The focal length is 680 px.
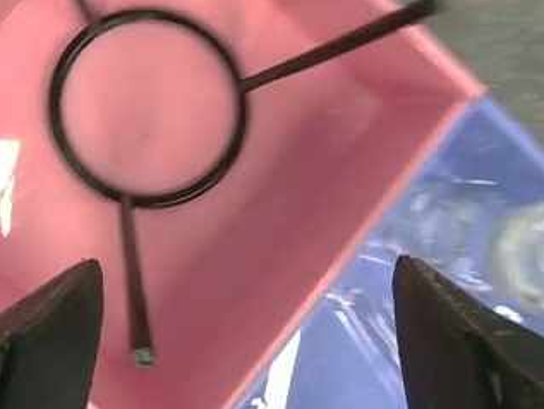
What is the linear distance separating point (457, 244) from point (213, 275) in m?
0.103

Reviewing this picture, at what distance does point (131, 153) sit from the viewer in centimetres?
27.7

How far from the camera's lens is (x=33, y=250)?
0.890ft

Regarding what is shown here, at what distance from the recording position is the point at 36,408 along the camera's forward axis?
104mm

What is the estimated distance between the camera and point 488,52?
31.7 centimetres

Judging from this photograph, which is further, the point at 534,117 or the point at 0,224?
the point at 534,117

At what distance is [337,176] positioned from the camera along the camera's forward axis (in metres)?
0.290

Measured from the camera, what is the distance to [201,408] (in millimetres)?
236

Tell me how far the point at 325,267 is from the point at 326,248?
13 millimetres

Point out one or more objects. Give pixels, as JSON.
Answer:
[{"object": "black wire ring", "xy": [148, 107]}]

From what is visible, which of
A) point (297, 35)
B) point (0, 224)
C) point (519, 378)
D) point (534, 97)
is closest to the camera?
point (519, 378)

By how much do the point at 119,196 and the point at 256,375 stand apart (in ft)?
0.319

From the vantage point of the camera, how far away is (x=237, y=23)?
0.930 ft

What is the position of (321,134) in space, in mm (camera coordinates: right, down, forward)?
(22, -31, 297)

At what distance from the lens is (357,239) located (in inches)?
9.12

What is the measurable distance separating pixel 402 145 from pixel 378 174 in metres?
0.015

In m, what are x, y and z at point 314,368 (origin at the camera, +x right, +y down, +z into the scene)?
(0.019, 0.074, 0.306)

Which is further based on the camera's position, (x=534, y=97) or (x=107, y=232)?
(x=534, y=97)
